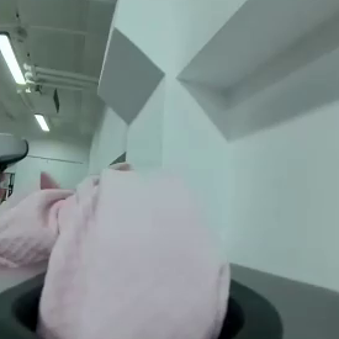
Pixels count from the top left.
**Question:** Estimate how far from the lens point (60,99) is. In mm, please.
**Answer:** 3286 millimeters.

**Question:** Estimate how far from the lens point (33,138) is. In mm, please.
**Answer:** 4169 millimeters.

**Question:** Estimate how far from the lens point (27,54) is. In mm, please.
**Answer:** 2060 millimeters.

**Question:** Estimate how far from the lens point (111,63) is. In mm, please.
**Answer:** 588 millimeters.

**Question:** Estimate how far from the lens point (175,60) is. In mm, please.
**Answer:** 479 millimeters.

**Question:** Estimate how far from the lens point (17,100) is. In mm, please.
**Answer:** 3263 millimeters.

